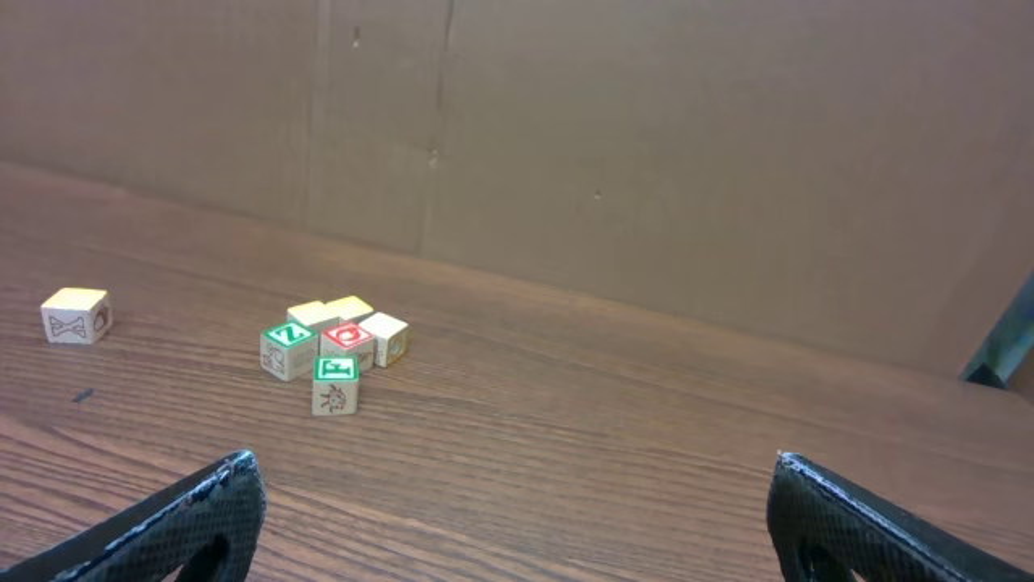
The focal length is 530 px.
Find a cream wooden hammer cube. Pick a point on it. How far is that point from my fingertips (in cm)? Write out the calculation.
Where the fingertips would meet: at (511, 481), depth ≈ 9.5 cm
Cream wooden hammer cube: at (76, 307), depth ≈ 37.5 cm
Forward = object depth − fingertip depth = 37.5 − 9.5 = 28.0 cm
Right of the fingertips ≈ -31.4 cm
Down from the fingertips ≈ -2.1 cm
Straight-line distance = √(forward² + right² + down²) = √(28.0² + (-31.4)² + (-2.1)²) = 42.1 cm
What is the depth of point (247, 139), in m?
0.63
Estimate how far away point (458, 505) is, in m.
0.32
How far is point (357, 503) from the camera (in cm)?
30.7
